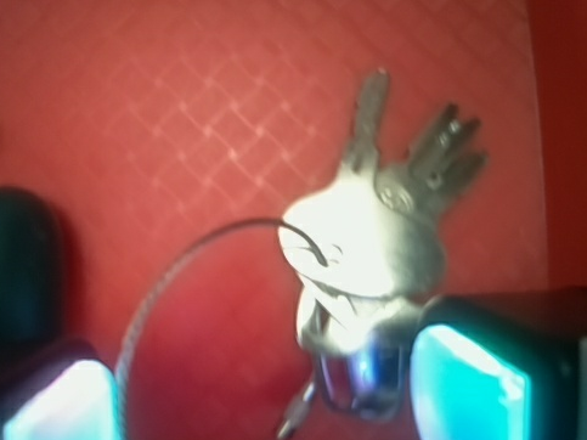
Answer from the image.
the depth at the spot at column 487, row 73? [cm] Digits only.
=> 9.5
From the camera, how far is the spot at column 57, row 191? [cm] Digits only.
=> 8.7
Length of the straight line joining the spot at column 57, row 191 and the spot at column 429, row 84? [cm] Digits only.
=> 8.9
What's the straight distance from the spot at column 28, row 231 over to the spot at column 487, row 73? [cm] Digits only.
=> 10.7
